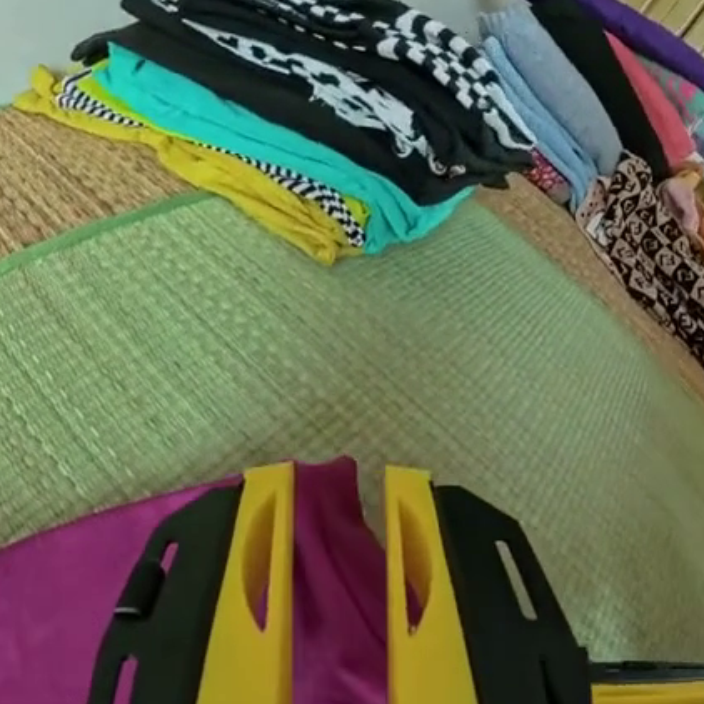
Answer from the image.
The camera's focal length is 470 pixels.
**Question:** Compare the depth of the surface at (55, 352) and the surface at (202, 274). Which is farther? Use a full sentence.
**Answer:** Out of the surface at (55, 352) and the surface at (202, 274), the one further from the camera is the surface at (202, 274).

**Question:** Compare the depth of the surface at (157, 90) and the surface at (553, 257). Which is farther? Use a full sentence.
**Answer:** Out of the surface at (157, 90) and the surface at (553, 257), the one further from the camera is the surface at (553, 257).

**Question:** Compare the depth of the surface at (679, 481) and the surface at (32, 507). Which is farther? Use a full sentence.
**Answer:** Out of the surface at (679, 481) and the surface at (32, 507), the one further from the camera is the surface at (679, 481).

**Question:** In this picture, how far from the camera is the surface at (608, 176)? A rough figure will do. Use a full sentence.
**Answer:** The depth at the surface at (608, 176) is 759 millimetres.

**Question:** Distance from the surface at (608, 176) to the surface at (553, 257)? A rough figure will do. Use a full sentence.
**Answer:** Measured in 3D, the distance from the surface at (553, 257) to the surface at (608, 176) is 300 millimetres.

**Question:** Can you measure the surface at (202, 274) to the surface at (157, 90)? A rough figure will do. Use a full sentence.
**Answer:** The vector from the surface at (202, 274) to the surface at (157, 90) has a length of 203 millimetres.

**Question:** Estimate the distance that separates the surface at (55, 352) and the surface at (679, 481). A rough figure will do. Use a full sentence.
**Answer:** The segment joining the surface at (55, 352) and the surface at (679, 481) has a length of 552 millimetres.

